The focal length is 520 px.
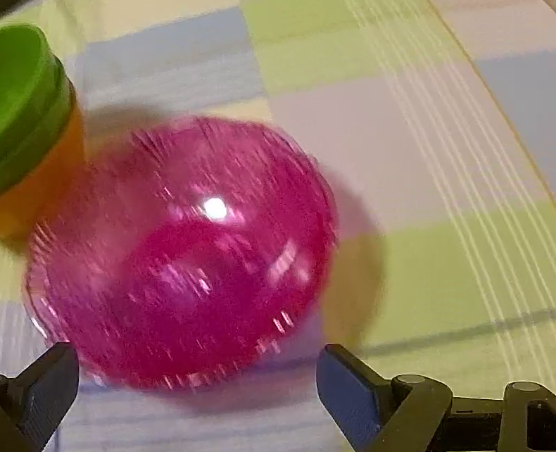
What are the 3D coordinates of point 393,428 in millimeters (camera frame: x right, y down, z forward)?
(19, 32, 79)

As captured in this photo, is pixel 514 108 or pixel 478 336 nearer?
pixel 478 336

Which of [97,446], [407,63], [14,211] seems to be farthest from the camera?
[407,63]

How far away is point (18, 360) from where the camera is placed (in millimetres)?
319

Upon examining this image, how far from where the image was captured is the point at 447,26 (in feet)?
1.40

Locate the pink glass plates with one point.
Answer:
(186,253)

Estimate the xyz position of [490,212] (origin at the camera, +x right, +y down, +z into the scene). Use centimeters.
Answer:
(13.9, -0.9, 32.3)

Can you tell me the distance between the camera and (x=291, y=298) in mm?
273

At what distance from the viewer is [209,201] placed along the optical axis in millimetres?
343

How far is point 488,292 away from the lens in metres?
0.29

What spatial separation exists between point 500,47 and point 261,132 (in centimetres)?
23.5

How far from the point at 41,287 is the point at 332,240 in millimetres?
170

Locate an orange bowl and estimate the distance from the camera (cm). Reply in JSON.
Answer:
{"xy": [31, 198], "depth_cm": 32.4}

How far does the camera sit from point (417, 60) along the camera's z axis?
41.0 cm

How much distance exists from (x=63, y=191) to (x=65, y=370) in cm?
25.7

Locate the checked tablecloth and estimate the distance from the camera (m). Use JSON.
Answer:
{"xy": [445, 134], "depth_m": 0.363}

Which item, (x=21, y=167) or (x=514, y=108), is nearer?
(x=21, y=167)

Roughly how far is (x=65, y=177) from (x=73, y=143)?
2.4 cm

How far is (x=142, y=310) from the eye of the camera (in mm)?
312

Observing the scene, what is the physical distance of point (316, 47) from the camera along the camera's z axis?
43.9 cm
